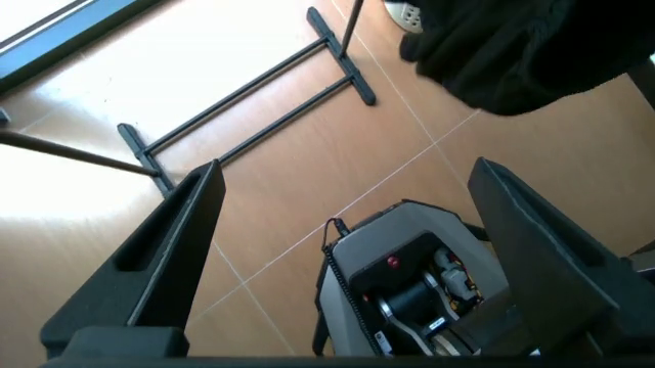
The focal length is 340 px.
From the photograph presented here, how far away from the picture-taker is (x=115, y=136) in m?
1.111

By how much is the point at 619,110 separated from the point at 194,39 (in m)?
1.628

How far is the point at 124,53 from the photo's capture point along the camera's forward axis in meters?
1.128

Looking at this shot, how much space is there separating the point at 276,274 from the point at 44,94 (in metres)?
0.979

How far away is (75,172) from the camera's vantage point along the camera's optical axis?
1.093 metres

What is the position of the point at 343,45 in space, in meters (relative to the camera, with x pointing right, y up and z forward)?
(0.059, 0.452, 1.081)

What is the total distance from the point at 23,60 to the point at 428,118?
1350 mm

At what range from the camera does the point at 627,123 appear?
130.0 centimetres

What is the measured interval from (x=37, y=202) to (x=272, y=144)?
2.575 feet

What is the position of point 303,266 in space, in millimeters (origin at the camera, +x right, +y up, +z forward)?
(-74, -278, 1142)

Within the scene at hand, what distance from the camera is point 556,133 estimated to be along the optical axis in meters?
1.264

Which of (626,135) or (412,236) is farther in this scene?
(626,135)

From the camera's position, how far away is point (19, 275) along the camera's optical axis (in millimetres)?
1059

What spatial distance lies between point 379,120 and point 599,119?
34.63 inches

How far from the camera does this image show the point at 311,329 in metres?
1.128

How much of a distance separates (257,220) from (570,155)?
46.99 inches

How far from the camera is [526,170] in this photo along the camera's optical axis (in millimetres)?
1237

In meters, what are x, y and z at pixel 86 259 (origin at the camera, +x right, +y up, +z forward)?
(-0.778, -0.243, 1.081)

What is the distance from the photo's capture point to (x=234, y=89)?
3.782ft
